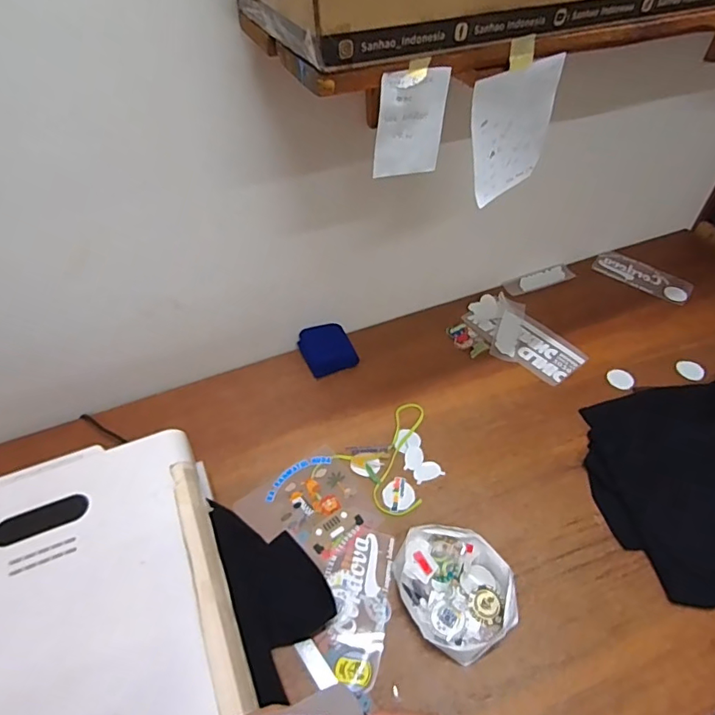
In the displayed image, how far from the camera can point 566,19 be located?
0.518m

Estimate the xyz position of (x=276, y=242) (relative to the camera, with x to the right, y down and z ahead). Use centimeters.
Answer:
(-16.1, -22.8, 98.2)

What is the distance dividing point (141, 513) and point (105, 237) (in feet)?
1.460

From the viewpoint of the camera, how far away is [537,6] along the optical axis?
49.7 centimetres

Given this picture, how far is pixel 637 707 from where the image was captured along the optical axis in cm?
65.4

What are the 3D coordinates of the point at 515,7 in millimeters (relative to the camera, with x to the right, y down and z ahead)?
(155, -343, 488)

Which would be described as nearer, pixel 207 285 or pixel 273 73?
pixel 273 73

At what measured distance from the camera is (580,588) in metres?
0.766

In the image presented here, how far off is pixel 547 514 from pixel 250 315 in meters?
0.710

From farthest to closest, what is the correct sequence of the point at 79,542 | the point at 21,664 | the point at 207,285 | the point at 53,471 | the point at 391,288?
1. the point at 391,288
2. the point at 207,285
3. the point at 53,471
4. the point at 79,542
5. the point at 21,664

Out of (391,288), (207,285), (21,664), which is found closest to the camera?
(21,664)

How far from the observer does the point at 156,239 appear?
0.868 m

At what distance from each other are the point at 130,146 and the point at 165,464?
1.589ft

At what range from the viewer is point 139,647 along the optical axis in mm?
575

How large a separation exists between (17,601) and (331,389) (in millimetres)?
625

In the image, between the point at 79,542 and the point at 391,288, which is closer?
the point at 79,542

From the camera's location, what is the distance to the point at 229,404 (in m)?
1.022

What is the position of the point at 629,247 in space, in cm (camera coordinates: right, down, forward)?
(78.7, -31.6, 140.1)

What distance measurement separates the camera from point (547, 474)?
0.897 m

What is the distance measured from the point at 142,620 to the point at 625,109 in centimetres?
131.4

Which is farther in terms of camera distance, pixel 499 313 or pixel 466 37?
pixel 499 313

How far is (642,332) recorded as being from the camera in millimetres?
1165

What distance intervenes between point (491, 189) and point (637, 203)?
0.918m
